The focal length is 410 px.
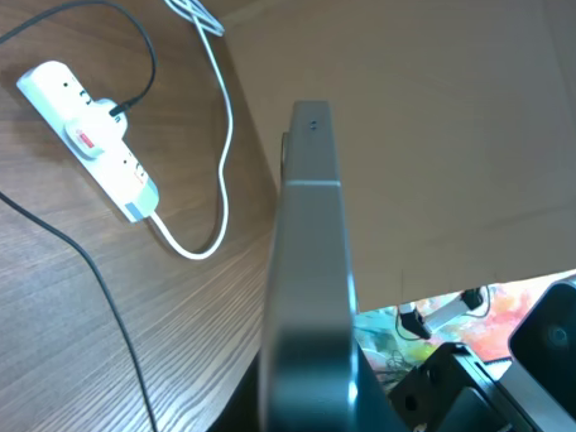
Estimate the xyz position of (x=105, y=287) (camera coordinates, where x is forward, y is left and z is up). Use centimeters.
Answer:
(48.0, 21.0, -8.2)

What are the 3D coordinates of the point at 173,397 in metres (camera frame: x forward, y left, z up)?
(0.529, 0.146, -0.233)

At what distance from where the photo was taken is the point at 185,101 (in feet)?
2.433

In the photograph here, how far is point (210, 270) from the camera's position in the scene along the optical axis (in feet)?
2.218

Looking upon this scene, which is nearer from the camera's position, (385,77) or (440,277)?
(385,77)

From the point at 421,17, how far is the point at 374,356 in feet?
7.766

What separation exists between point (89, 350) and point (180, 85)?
0.482 m

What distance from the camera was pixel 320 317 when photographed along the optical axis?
62mm

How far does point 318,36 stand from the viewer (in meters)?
0.880

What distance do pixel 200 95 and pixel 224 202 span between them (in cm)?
21.8

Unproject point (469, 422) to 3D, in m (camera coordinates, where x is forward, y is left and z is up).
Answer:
(0.154, -0.070, -0.080)

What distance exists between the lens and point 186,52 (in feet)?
2.582

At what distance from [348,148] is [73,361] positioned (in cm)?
68.9

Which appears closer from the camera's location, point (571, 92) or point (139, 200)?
point (139, 200)

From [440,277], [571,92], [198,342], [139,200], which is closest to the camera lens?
[139,200]

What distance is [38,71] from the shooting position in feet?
1.442

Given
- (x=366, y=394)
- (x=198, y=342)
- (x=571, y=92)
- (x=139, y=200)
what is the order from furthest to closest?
(x=571, y=92) → (x=198, y=342) → (x=139, y=200) → (x=366, y=394)

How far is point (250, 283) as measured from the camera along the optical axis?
78.8cm

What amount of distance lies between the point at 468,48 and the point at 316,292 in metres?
0.894

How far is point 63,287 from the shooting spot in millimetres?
431

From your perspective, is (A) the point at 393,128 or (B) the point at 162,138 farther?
(A) the point at 393,128

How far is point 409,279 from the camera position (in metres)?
0.976
